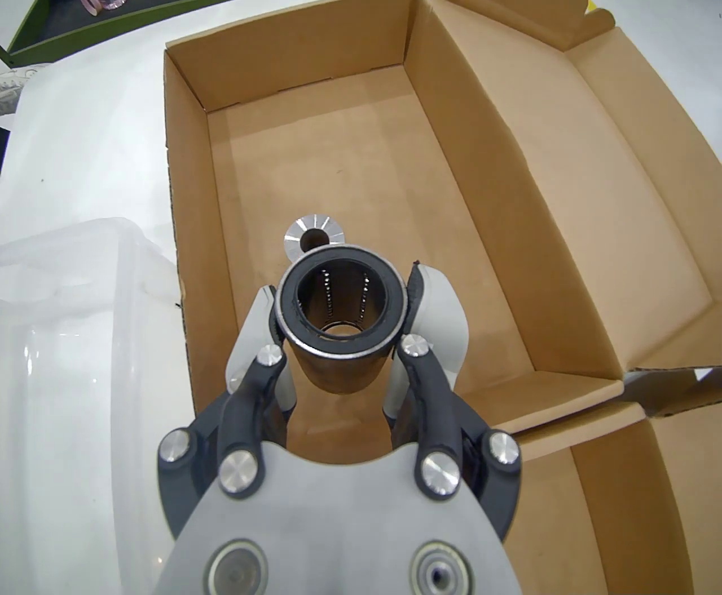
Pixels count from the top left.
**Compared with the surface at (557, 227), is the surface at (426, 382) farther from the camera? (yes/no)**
No

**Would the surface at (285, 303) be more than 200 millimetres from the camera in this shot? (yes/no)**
No

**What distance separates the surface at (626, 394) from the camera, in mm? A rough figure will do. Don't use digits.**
One hundred twenty millimetres

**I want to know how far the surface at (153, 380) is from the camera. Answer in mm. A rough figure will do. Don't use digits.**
One hundred twenty-two millimetres

